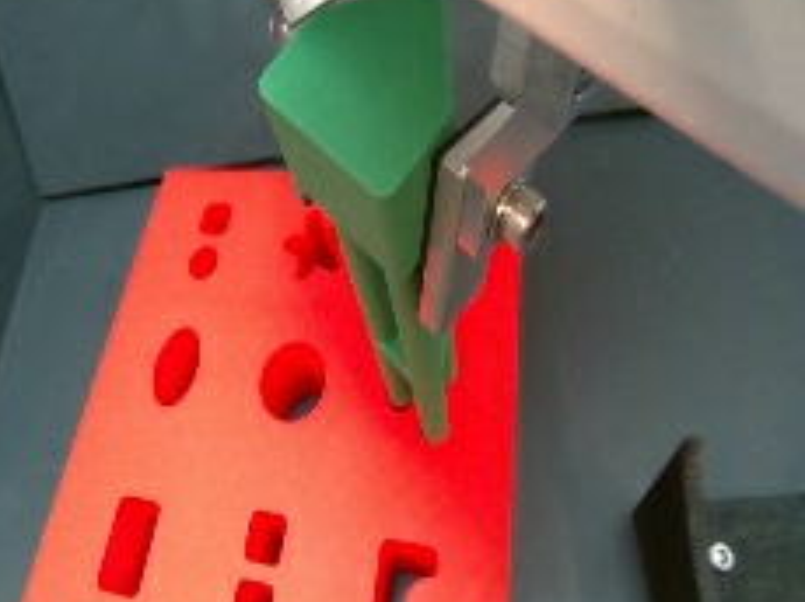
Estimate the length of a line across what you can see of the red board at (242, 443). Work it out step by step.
True size ≈ 22.8 cm
Edge pixels: (91, 396), (509, 526)
Size in pixels = sqrt((509 - 91)^2 + (526 - 396)^2) = 438 px
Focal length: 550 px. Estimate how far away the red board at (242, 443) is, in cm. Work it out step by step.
Depth = focal length * true size / size in pixels = 550 * 22.8 / 438 = 28.6 cm
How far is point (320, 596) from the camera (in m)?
0.245
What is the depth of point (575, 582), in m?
0.275
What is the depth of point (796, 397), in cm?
29.0
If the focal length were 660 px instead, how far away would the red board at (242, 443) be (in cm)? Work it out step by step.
Depth = focal length * true size / size in pixels = 660 * 22.8 / 438 = 34.4 cm
